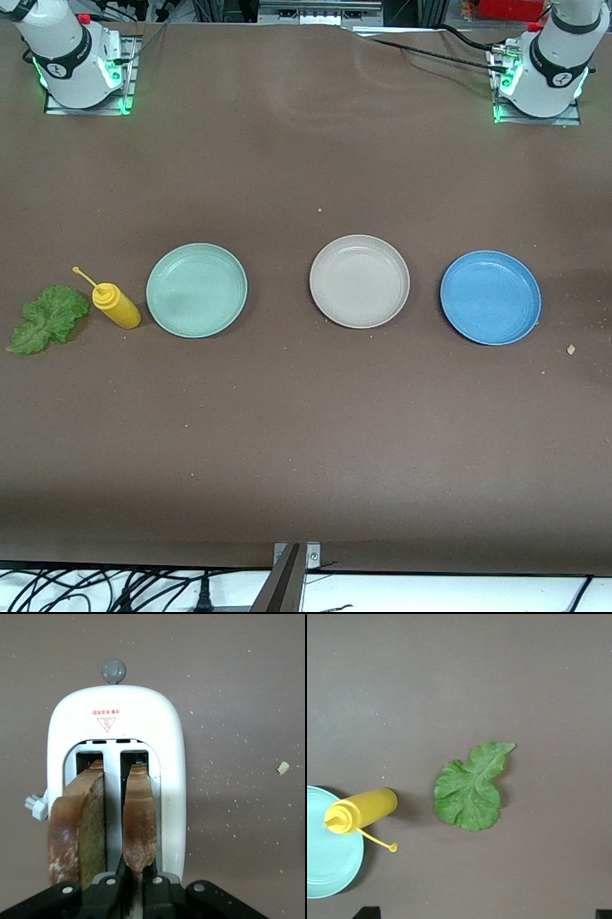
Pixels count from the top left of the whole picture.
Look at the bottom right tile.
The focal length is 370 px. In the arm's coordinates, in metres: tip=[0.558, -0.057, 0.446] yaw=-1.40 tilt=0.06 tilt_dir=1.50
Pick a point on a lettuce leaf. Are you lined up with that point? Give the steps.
Lettuce leaf: at (471, 787)
Where the gripper would land: (523, 793)
Offset right in the picture ≈ -0.083 m
Offset up in the picture ≈ 0.012 m
Picture right, in the arm's axes = (cos(yaw), sin(yaw)) = (cos(-1.40), sin(-1.40)) = (0.170, -0.985)
Picture up, in the arm's axes = (-sin(yaw), cos(yaw)) = (0.985, 0.170)
Move = offset right × picture right + offset up × picture up = -0.083 × (0.170, -0.985) + 0.012 × (0.985, 0.170) = (-0.002, 0.084) m
New position = tip + move = (0.558, -0.057) + (-0.002, 0.084) = (0.556, 0.027) m
Distance to move = √((-0.002)² + 0.084²) = 0.084 m
Lined up (within 0.02 m)? 0.084 ≥ 0.02, so no
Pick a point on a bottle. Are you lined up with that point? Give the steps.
Bottle: at (359, 809)
Where the gripper would land: (523, 793)
Offset right in the picture ≈ -0.215 m
Offset up in the picture ≈ -0.004 m
Picture right, in the arm's axes = (cos(yaw), sin(yaw)) = (cos(-1.40), sin(-1.40)) = (0.170, -0.985)
Picture up, in the arm's axes = (-sin(yaw), cos(yaw)) = (0.985, 0.170)
Move = offset right × picture right + offset up × picture up = -0.215 × (0.170, -0.985) + (-0.004) × (0.985, 0.170) = (-0.040, 0.211) m
New position = tip + move = (0.558, -0.057) + (-0.040, 0.211) = (0.518, 0.154) m
Distance to move = √((-0.040)² + 0.211²) = 0.215 m
Lined up (within 0.02 m)? 0.215 ≥ 0.02, so no
